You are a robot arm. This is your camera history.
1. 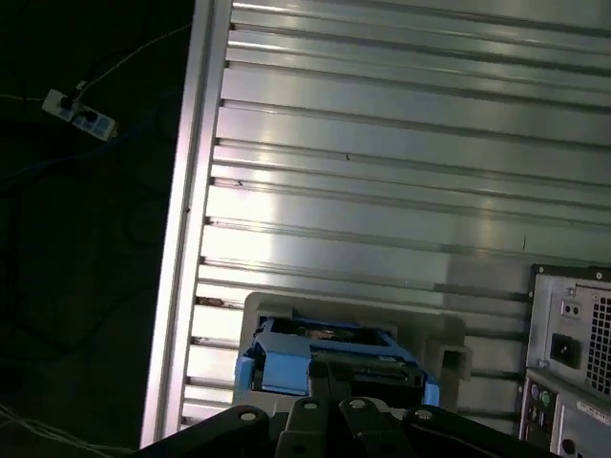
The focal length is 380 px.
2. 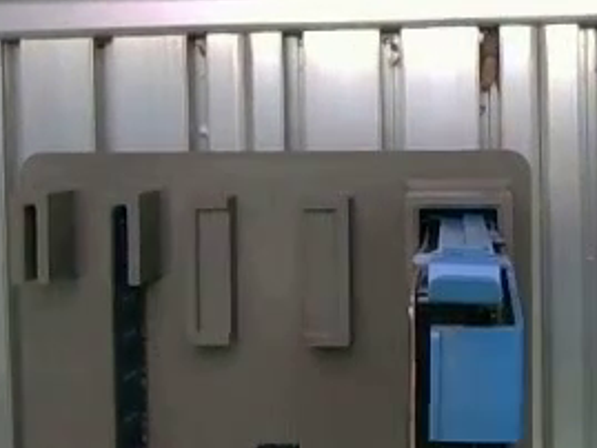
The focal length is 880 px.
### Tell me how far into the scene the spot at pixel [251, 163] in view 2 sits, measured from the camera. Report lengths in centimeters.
around 35.6 centimeters

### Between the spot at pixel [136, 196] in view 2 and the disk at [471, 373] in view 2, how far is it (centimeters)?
around 18.2 centimeters

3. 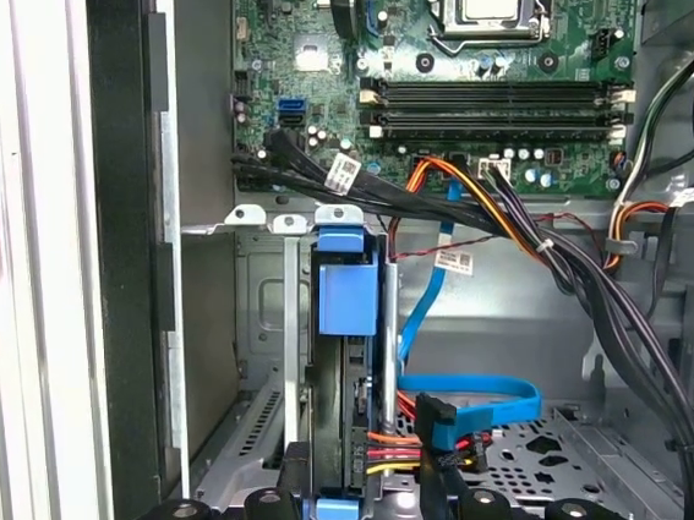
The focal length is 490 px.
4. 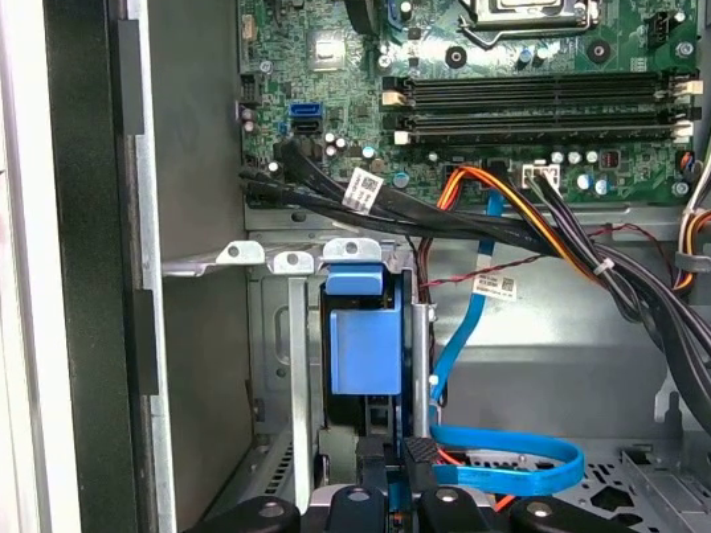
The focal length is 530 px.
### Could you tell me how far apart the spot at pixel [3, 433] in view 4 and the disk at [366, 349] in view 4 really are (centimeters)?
around 32.5 centimeters

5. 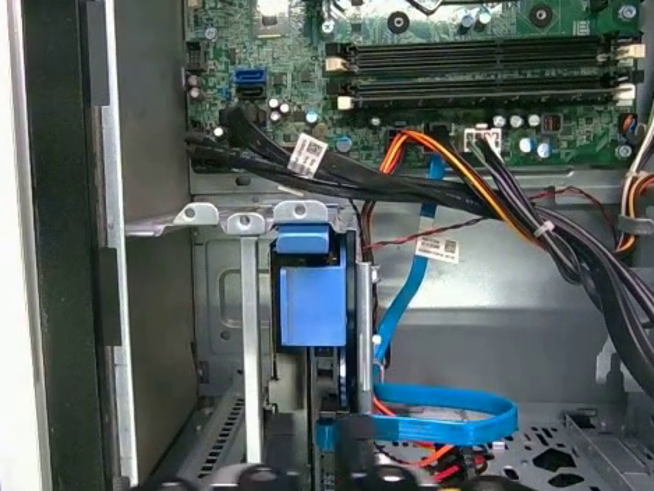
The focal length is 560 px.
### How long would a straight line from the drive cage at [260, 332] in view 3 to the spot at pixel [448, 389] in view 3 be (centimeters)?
around 15.7 centimeters

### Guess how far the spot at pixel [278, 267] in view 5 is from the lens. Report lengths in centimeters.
around 18.2 centimeters

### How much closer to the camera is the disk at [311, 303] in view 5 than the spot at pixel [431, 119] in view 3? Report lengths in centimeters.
11.9 centimeters

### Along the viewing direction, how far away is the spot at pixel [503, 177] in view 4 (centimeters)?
around 27.4 centimeters

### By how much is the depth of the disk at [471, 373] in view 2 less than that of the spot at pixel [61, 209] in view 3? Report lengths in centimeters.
14.9 centimeters

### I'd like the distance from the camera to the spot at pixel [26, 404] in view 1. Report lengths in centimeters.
around 118.2 centimeters

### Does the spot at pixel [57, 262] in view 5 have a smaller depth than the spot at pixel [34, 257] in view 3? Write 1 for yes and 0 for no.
1

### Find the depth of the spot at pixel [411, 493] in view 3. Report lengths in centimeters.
around 22.7 centimeters

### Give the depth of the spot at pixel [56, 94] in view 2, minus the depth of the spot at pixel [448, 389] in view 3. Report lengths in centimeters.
14.9 centimeters

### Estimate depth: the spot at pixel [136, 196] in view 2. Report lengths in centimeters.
around 34.4 centimeters

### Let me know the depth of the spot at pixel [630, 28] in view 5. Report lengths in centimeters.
around 30.0 centimeters

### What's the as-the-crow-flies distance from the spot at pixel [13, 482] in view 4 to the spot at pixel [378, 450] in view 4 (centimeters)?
around 32.8 centimeters

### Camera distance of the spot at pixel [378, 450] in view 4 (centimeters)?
around 15.6 centimeters

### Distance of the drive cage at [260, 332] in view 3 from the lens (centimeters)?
around 34.1 centimeters

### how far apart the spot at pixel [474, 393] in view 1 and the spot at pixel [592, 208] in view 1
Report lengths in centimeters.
around 22.1 centimeters

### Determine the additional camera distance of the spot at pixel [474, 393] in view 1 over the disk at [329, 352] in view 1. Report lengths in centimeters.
around 12.6 centimeters

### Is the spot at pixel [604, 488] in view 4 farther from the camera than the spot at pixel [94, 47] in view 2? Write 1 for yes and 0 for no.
0

